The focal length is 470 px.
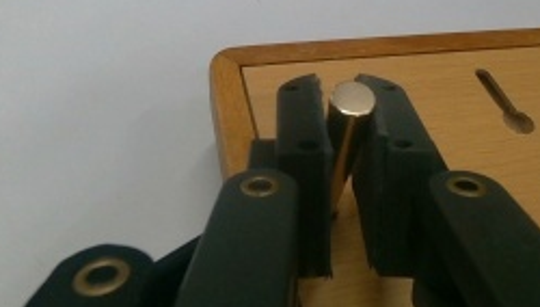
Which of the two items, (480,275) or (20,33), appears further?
(20,33)

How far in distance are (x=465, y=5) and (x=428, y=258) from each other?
0.17 meters

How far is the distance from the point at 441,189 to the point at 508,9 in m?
0.18

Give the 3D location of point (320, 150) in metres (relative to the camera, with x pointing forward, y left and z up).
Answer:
(0.082, -0.009, 0.001)

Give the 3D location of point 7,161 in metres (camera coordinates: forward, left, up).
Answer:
(0.166, 0.089, -0.002)

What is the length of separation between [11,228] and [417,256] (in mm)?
129

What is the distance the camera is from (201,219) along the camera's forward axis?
157 mm

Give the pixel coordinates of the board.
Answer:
(538, 193)

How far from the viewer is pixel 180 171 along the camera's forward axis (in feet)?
0.54

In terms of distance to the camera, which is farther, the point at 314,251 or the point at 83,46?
the point at 83,46

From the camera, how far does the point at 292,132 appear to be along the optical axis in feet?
0.29

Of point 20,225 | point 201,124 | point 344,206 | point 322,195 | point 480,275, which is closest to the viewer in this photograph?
point 480,275

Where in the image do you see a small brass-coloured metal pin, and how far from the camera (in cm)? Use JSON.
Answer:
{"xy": [344, 128], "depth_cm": 9.6}

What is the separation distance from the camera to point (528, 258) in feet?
0.20

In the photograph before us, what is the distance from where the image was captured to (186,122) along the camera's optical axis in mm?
176

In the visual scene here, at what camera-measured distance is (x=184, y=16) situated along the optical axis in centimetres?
20.2

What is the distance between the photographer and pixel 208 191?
0.16 m

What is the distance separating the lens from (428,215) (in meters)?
0.07
